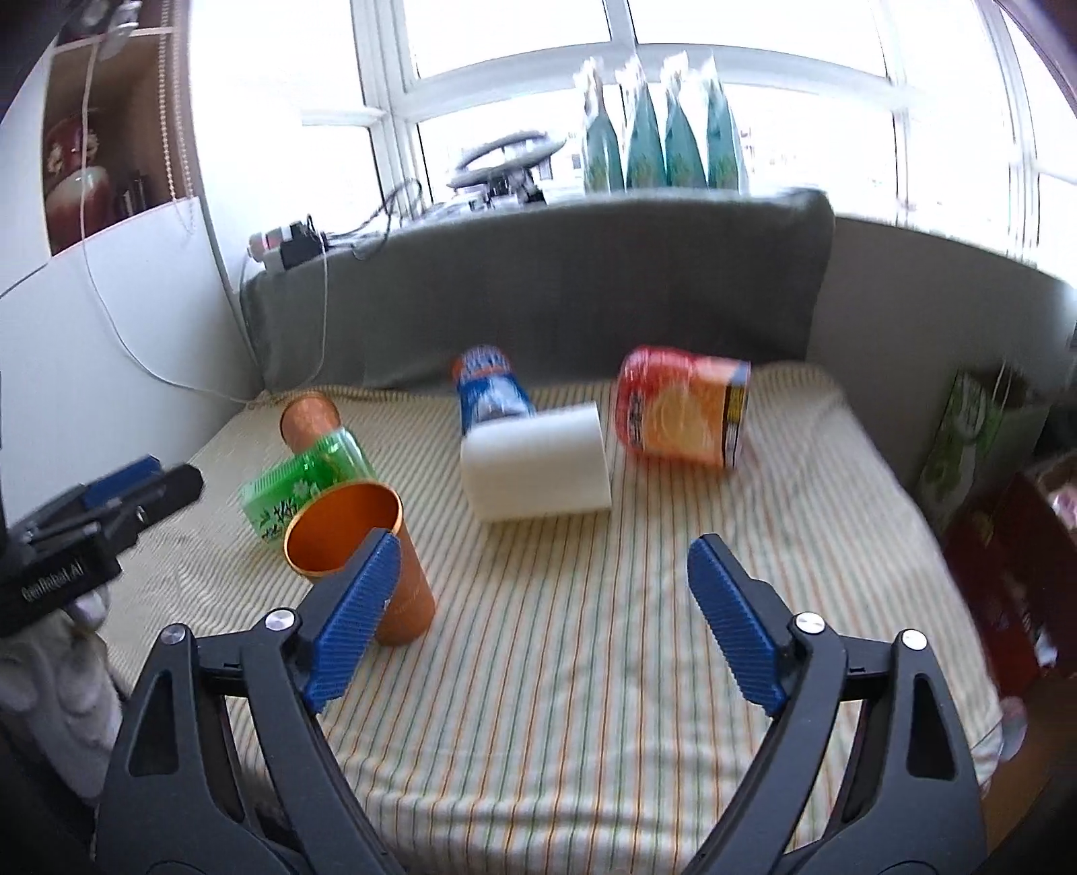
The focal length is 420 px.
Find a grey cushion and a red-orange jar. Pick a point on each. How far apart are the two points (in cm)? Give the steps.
Grey cushion: pixel (538, 283), depth ~ 45.4 cm
Red-orange jar: pixel (684, 414), depth ~ 28.0 cm
Difference in the image plane ~ 18.5 cm
Depth difference = 45.4 - 28.0 = 17.4 cm
Total distance = sqrt(difference in the image plane**2 + depth difference**2) = sqrt(18.5**2 + 17.4**2) = 25.4 cm
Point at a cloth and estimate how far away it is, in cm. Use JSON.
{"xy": [573, 660], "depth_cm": 20.0}
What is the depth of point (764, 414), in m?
0.347
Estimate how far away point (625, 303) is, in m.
0.448
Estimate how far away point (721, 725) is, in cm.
15.1
